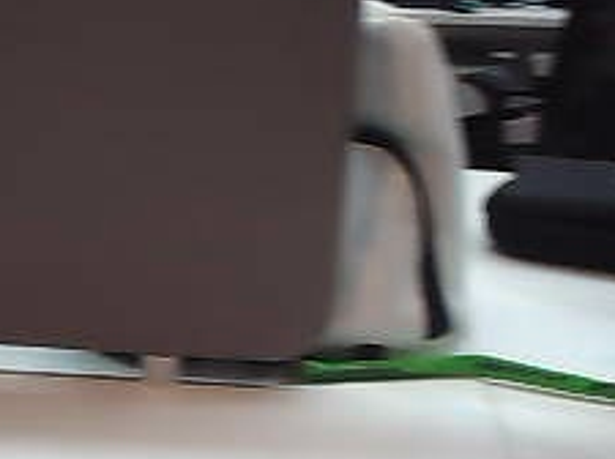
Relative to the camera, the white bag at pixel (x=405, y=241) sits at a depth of seven hundred seventy-six millimetres.
